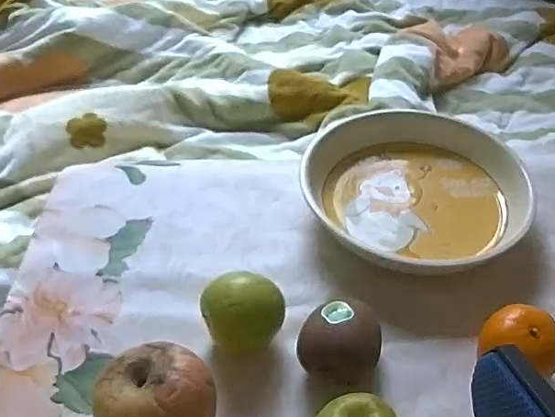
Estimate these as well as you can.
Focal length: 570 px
the kiwi at pixel x=339, y=340 grasp width (inches): 2.0
which farther the kiwi at pixel x=339, y=340 vs the cream bowl at pixel x=375, y=128: cream bowl
